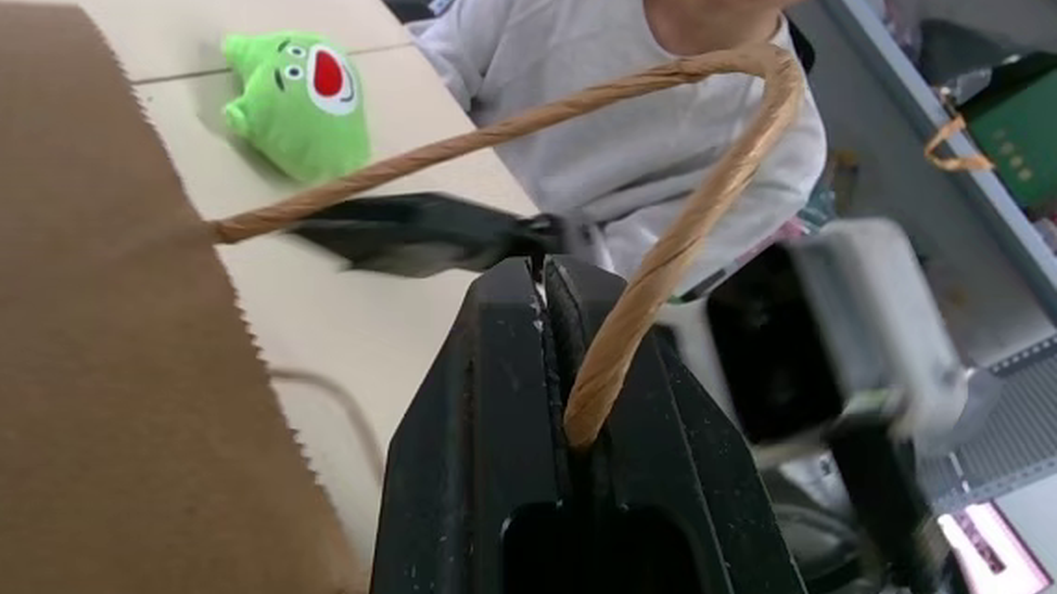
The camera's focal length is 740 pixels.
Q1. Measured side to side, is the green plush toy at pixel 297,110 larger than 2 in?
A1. Yes

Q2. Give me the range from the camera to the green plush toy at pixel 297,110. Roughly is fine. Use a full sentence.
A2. Relative to the camera, the green plush toy at pixel 297,110 sits at a depth of 0.40 m.

